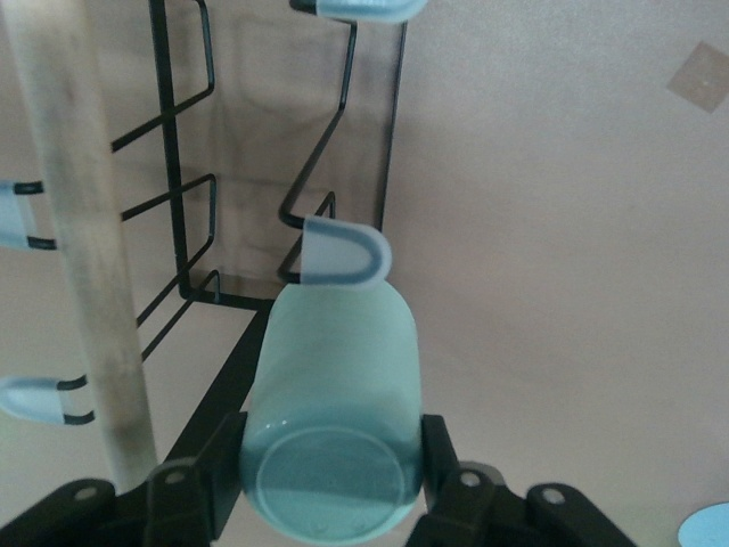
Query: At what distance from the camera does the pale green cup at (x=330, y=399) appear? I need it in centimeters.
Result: 12.7 cm.
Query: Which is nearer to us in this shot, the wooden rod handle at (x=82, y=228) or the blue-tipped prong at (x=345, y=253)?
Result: The wooden rod handle.
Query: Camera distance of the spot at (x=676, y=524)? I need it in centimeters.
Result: 36.8 cm.
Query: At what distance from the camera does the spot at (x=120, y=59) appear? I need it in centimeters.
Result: 24.4 cm.
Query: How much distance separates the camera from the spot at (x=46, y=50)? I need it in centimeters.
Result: 8.0 cm.
